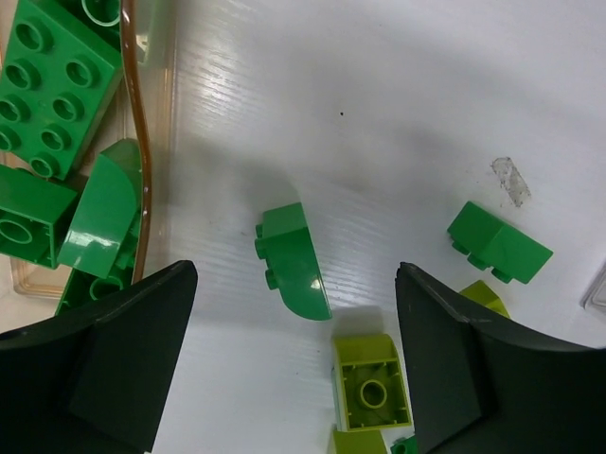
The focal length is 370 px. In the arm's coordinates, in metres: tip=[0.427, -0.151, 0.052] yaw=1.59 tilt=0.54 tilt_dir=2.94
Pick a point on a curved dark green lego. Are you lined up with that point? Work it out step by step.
Curved dark green lego: pixel (292, 260)
Where the gripper would land: (286, 265)
Gap right in the picture ~ 0.003 m
Gap up in the picture ~ 0.002 m
Picture right, in the arm's axes = (cos(yaw), sin(yaw)) = (cos(1.59), sin(1.59)) = (-0.019, 1.000)
Picture up, in the arm's axes = (-sin(yaw), cos(yaw)) = (-1.000, -0.019)
Move = gap right * picture right + gap up * picture up = 0.003 * (-0.019, 1.000) + 0.002 * (-1.000, -0.019) = (-0.002, 0.003) m
New position = tip + move = (0.427, -0.151) + (-0.002, 0.003) = (0.425, -0.148) m
Length of the move = sqrt((-0.002)**2 + 0.003**2) = 0.004 m
Lined up (within 0.02 m)? 0.004 < 0.02, so yes
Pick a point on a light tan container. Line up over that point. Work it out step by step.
Light tan container: pixel (144, 161)
Where the gripper would land: (286, 265)
Gap right in the picture ~ -0.047 m
Gap up in the picture ~ 0.047 m
Picture right, in the arm's axes = (cos(yaw), sin(yaw)) = (cos(1.59), sin(1.59)) = (-0.019, 1.000)
Picture up, in the arm's axes = (-sin(yaw), cos(yaw)) = (-1.000, -0.019)
Move = gap right * picture right + gap up * picture up = -0.047 * (-0.019, 1.000) + 0.047 * (-1.000, -0.019) = (-0.046, -0.048) m
New position = tip + move = (0.427, -0.151) + (-0.046, -0.048) = (0.381, -0.199) m
Length of the move = sqrt((-0.046)**2 + (-0.048)**2) = 0.066 m
Lined up before moving (within 0.02 m)? 0.066 >= 0.02, so no
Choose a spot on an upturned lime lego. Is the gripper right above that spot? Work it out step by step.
Upturned lime lego: pixel (371, 383)
Where the gripper would land: (286, 265)
Gap right in the picture ~ 0.043 m
Gap up in the picture ~ -0.069 m
Picture right, in the arm's axes = (cos(yaw), sin(yaw)) = (cos(1.59), sin(1.59)) = (-0.019, 1.000)
Picture up, in the arm's axes = (-sin(yaw), cos(yaw)) = (-1.000, -0.019)
Move = gap right * picture right + gap up * picture up = 0.043 * (-0.019, 1.000) + (-0.069) * (-1.000, -0.019) = (0.068, 0.044) m
New position = tip + move = (0.427, -0.151) + (0.068, 0.044) = (0.495, -0.107) m
Length of the move = sqrt(0.068**2 + 0.044**2) = 0.081 m
Lined up (within 0.02 m)? 0.081 >= 0.02, so no
